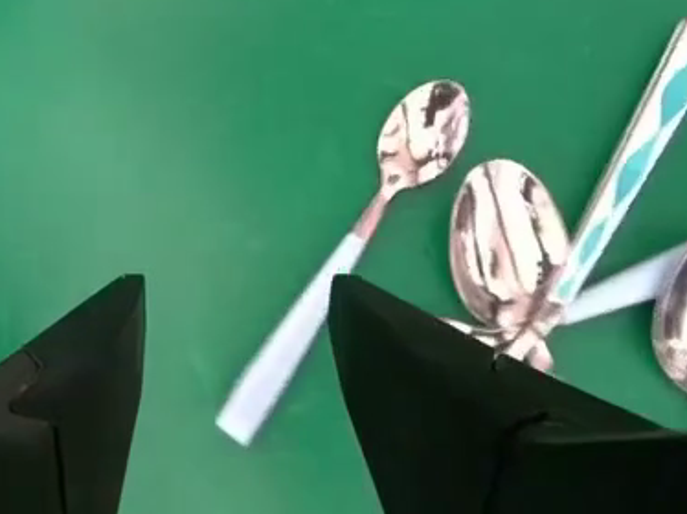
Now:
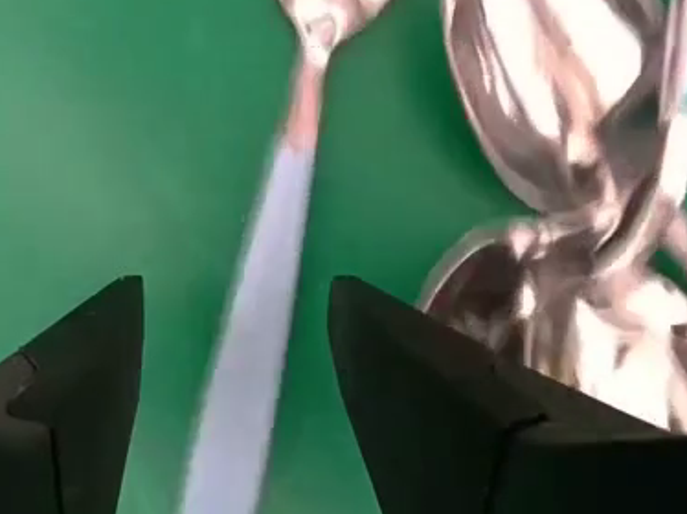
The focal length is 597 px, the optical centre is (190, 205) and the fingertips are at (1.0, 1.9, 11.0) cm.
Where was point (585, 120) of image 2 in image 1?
[510, 280]
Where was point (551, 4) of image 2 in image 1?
[504, 220]
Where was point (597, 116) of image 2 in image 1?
[517, 280]
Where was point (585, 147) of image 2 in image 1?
[505, 293]
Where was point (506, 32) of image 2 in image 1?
[484, 224]
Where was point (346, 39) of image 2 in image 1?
[404, 189]
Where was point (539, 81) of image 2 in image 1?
[493, 254]
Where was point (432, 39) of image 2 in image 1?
[449, 211]
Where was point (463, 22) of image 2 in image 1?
[462, 211]
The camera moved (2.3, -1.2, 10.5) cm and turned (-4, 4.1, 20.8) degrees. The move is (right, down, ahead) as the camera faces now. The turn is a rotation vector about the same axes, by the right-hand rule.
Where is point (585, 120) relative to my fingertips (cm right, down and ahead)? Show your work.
Same point in image 1: (510, 280)
Lens distortion: small
Without the rotation = (510, 280) rotated by (4, -4.1, -20.8) degrees = (456, 130)
Parallax in x = 456 - 585 = -129 px
Pixels from centre = 456 - 190 = 266 px
Depth = (focal length * move right - pixels from centre * move ahead) / parallax = (597 * 2.3 - 266 * 10.5) / (-129) = (1373.1 - 2793) / (-129) = -1419.9 / (-129) = 11.0 cm
Right of the camera = (x - centre x) * depth / focal length = (585 - 190) * 11.0 / 597 = 7.3 cm
Down from the camera = (y - centre y) * depth / focal length = (120 - 205) * 11.0 / 597 = -1.6 cm
Offset = (right, down, depth) - fingertips = (7.3, -1.6, 11.0) - (1.0, 1.9, 11.0) = (6.3, -3.5, 0.0) cm
Between the fingers? no
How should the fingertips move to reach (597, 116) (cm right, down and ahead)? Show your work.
Same point in image 1: (517, 280)
Lens distortion: small
Without the rotation = (517, 280) rotated by (4, -4.1, -20.8) degrees = (462, 128)
Parallax in x = 462 - 597 = -135 px
Pixels from centre = 462 - 190 = 272 px
Depth = (focal length * move right - pixels from centre * move ahead) / parallax = (597 * 2.3 - 272 * 10.5) / (-135) = (1373.1 - 2856) / (-135) = -1482.9 / (-135) = 11.0 cm
Right of the camera = (x - centre x) * depth / focal length = (597 - 190) * 11.0 / 597 = 7.5 cm
Down from the camera = (y - centre y) * depth / focal length = (116 - 205) * 11.0 / 597 = -1.6 cm
Offset = (right, down, depth) - fingertips = (7.5, -1.6, 11.0) - (1.0, 1.9, 11.0) = (6.5, -3.5, 0.0) cm
Between the fingers? no
